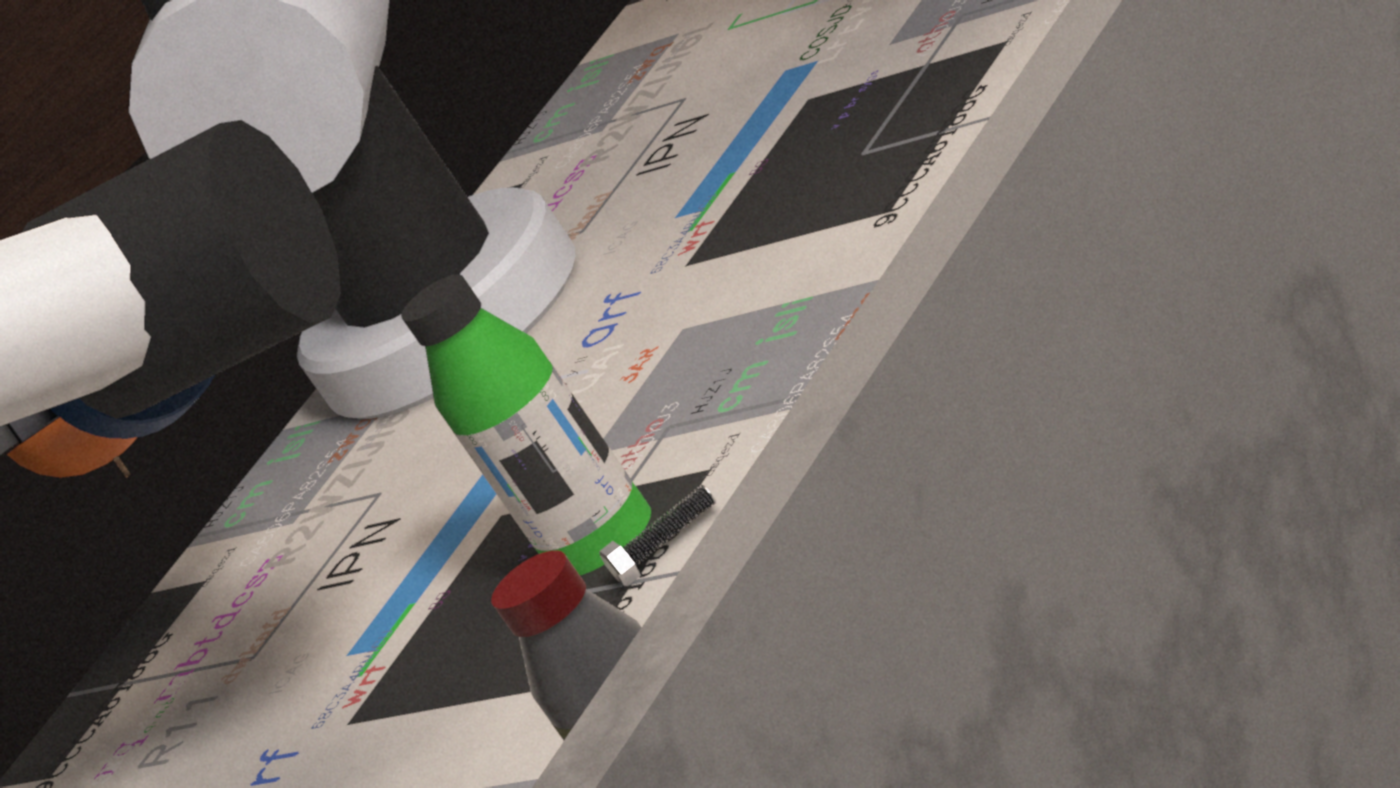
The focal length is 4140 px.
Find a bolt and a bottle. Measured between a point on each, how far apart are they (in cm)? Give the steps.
Bolt: pixel (654, 536), depth ≈ 165.8 cm
Bottle: pixel (524, 427), depth ≈ 166.0 cm
Gap in the image plane ≈ 6.8 cm
Depth gap = 166.0 - 165.8 = 0.2 cm
Distance = sqrt(gap in the image plane^2 + depth gap^2) = sqrt(6.8^2 + 0.2^2) = 6.8 cm
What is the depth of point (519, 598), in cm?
139.9
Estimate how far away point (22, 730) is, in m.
3.880
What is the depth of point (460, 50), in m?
4.861
